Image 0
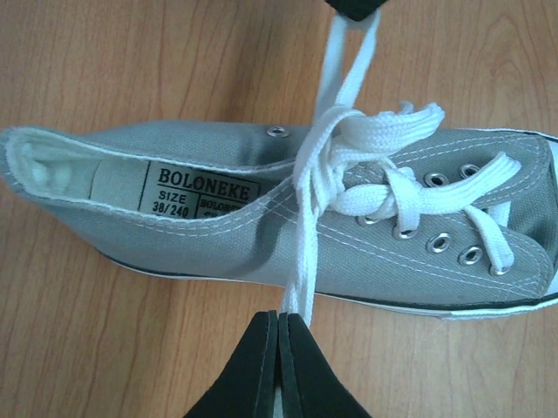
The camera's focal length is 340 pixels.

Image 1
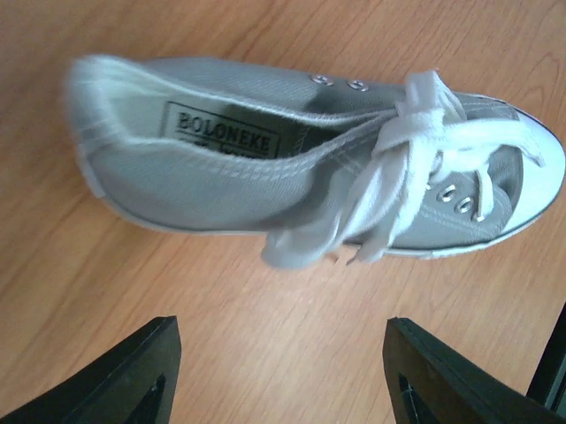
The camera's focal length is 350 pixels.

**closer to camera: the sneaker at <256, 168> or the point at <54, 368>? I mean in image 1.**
The sneaker at <256, 168>.

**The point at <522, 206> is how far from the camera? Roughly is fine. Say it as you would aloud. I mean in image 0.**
Five inches.

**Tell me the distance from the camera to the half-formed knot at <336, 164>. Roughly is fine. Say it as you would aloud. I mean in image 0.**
Four inches.

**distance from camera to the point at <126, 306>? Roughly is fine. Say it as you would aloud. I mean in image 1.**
Six inches.

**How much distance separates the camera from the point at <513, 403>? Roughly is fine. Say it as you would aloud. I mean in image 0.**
Seven inches.

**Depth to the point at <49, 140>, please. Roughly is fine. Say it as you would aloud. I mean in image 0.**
Four inches.

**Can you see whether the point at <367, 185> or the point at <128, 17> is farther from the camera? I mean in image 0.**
The point at <128, 17>.

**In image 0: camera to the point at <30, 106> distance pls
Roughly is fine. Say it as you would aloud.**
Seven inches.

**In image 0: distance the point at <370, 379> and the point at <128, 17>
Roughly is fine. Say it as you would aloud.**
Nine inches.

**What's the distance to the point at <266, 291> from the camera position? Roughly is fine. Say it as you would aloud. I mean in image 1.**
Seven inches.

